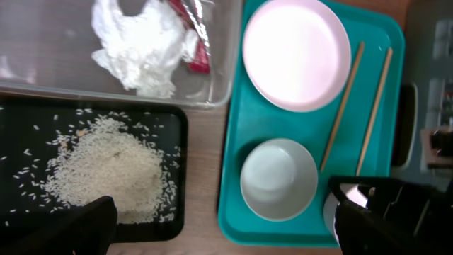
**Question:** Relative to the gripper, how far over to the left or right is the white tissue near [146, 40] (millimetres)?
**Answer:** left 110

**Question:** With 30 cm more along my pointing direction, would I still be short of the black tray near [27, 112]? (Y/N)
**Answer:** N

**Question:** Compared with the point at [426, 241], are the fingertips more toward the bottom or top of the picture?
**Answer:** top

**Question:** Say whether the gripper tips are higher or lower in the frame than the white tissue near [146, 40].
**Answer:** lower

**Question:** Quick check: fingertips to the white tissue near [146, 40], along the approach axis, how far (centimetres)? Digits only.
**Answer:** 26.4

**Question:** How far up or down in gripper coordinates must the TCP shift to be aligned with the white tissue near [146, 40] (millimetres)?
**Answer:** up 43

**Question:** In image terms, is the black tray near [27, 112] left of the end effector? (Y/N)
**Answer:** Y

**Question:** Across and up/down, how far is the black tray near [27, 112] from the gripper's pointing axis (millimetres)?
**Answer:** left 274 / down 45

